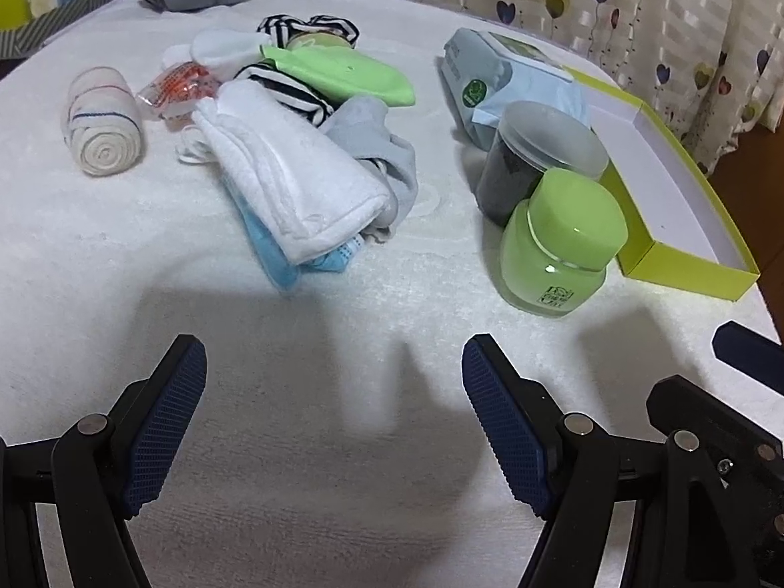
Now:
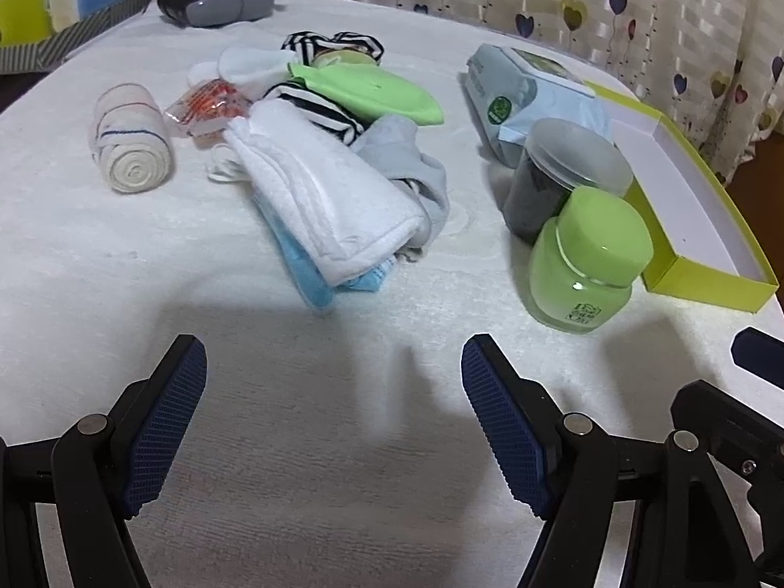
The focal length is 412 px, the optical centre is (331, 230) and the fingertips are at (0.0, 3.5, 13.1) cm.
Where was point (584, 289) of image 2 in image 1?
[557, 272]
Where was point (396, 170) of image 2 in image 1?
[363, 150]
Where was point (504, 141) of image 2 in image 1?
[478, 123]
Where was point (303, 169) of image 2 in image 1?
[268, 148]
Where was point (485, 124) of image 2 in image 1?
[460, 107]
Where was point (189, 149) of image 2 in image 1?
[160, 131]
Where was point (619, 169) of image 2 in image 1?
[595, 153]
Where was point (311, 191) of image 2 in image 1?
[275, 169]
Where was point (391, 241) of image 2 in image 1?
[354, 219]
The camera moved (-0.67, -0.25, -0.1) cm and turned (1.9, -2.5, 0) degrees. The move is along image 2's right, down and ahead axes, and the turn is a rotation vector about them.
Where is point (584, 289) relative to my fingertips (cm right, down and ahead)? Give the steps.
Same point in image 1: (557, 272)
Lens distortion: too large to triangulate
Depth by eye ≈ 16.0 cm
Right of the camera ≈ 11.5 cm
Down from the camera ≈ 2.7 cm
Offset = (right, down, depth) − fingertips = (11.5, 2.7, 16.0) − (0.0, 3.5, 13.1) = (11.5, -0.8, 2.9) cm
Between the fingers? no
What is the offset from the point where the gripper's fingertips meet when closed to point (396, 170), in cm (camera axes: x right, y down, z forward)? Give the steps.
Same point in image 1: (363, 150)
Lens distortion: small
Corrected for the turn = (363, 150) rotated by (-1.9, 2.5, 0) degrees = (381, 164)
Shift in x = 381 − 396 = -15 px
Pixels from centre = 381 − 331 = 50 px
Depth = (focal length × move right − pixels from centre × move ahead) ÷ shift = (412 × (-0.67) − 50 × (-0.1)) ÷ (-15) = (-276.04 − (-5)) ÷ (-15) = -271.04 ÷ (-15) = 18.1 cm
Right of the camera = (x − centre x) × depth ÷ focal length = (396 − 331) × 18.1 ÷ 412 = 2.9 cm
Down from the camera = (y − centre y) × depth ÷ focal length = (170 − 230) × 18.1 ÷ 412 = -2.6 cm
Offset = (right, down, depth) − fingertips = (2.9, -2.6, 18.1) − (0.0, 3.5, 13.1) = (2.9, -6.1, 5.0) cm
Between the fingers? no
